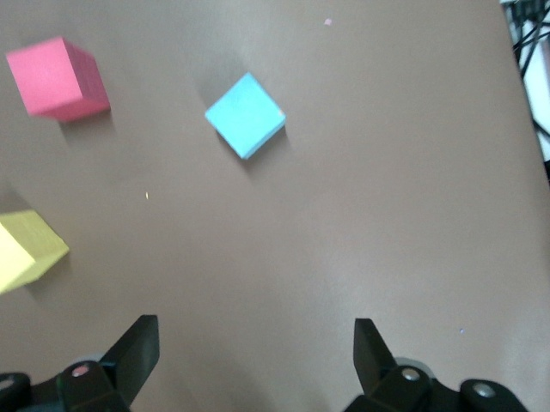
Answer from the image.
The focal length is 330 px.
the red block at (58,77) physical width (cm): 8.2
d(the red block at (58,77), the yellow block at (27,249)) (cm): 18.3
